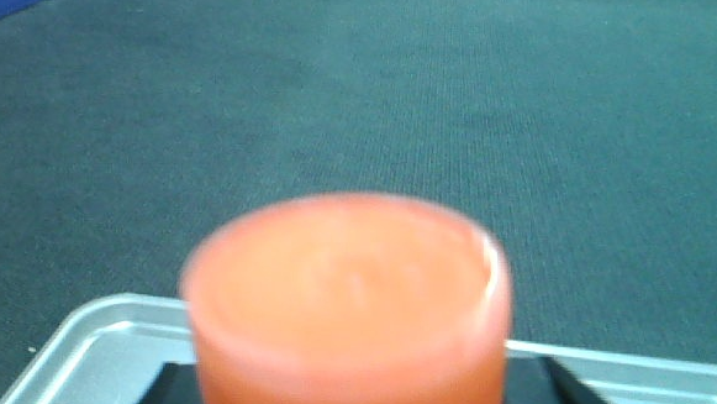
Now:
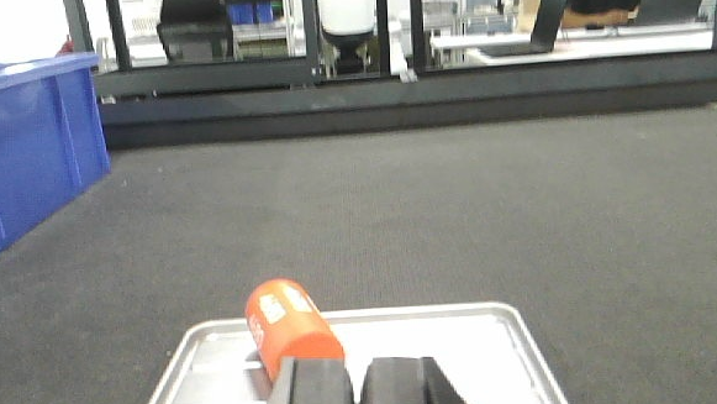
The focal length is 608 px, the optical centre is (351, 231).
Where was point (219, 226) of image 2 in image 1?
[219, 81]
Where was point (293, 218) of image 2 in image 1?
[337, 85]
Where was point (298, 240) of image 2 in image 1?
[338, 128]
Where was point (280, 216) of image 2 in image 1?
[319, 80]
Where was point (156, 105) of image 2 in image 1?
out of view
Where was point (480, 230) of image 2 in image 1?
[657, 161]
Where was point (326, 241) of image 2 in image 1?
[385, 138]
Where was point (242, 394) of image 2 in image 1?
out of view
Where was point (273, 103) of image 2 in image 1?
out of view
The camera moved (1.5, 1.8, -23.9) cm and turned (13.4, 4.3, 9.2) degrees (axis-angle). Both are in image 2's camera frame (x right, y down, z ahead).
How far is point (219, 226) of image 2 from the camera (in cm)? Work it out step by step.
In image 1: (219, 81)
Lens distortion: small
With the camera's turn undone = (219, 81) rotated by (-13.4, -4.3, -9.2) degrees = (163, 250)
Parallax in x = 163 − 219 = -56 px
Pixels from centre = 163 − 351 = -188 px
Depth = (focal length × move right − pixels from centre × move ahead) / parallax = (608 × 1.5 − (-188) × (-23.9)) / (-56) = (912 − 4493.2) / (-56) = -3581.2 / (-56) = 63.9 cm
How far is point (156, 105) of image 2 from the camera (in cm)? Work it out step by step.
In image 1: out of view, so can't triangulate
Depth ≈ 103.6 cm
